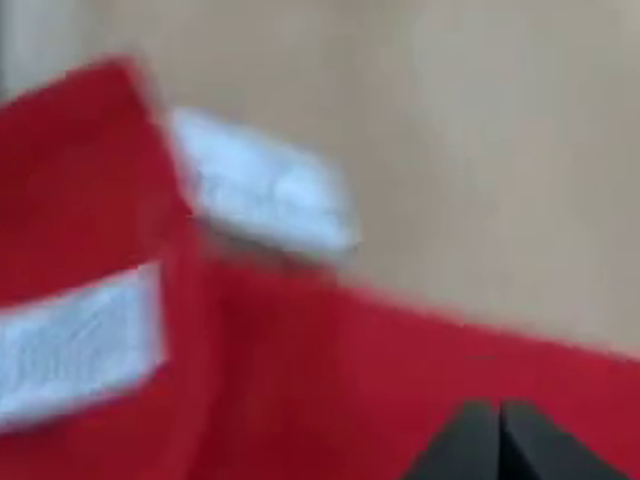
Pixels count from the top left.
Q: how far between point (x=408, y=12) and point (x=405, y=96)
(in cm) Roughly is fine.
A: 5 cm
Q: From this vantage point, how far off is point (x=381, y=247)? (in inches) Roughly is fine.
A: 8 in
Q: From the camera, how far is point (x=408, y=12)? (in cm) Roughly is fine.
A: 28 cm
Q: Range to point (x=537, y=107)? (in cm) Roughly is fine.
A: 23 cm
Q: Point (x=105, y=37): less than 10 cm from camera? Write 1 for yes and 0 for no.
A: 0
